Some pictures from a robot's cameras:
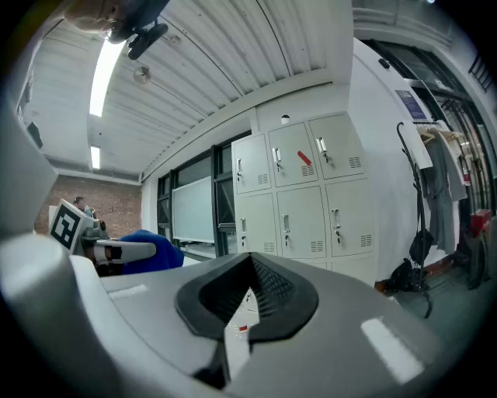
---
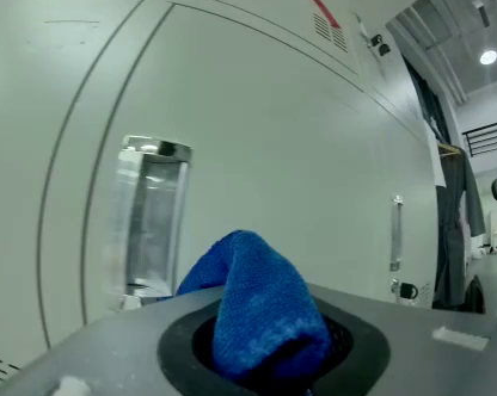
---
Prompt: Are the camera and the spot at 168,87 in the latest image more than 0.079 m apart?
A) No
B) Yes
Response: B

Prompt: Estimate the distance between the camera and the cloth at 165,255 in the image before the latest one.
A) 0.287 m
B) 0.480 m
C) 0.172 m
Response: C

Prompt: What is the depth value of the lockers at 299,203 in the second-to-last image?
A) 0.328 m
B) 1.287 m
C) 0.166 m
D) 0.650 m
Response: D

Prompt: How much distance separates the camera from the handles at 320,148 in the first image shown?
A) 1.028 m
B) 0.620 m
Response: B

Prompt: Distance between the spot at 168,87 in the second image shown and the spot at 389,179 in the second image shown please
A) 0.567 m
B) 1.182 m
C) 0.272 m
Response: C

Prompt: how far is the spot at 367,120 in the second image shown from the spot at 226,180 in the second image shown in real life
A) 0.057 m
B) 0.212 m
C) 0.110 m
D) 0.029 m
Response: B

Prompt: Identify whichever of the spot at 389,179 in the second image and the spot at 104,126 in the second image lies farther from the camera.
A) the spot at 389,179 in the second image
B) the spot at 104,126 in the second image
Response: A

